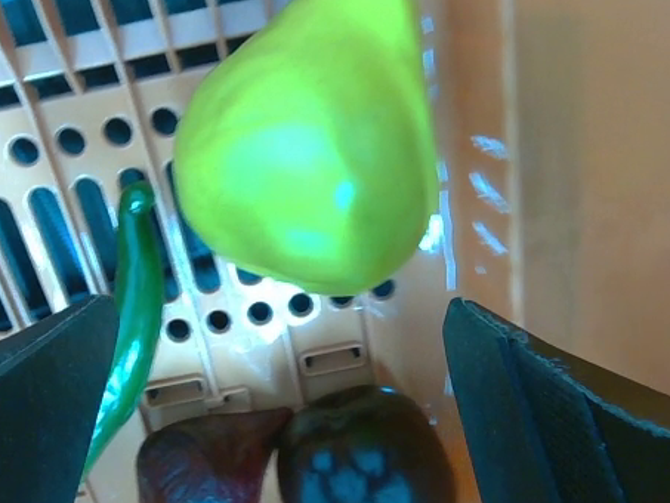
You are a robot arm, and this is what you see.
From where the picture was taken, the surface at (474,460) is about 132 millimetres away.
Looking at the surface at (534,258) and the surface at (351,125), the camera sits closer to the surface at (351,125).
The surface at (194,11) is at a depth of 171 millimetres.
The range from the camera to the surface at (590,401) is 85 millimetres.
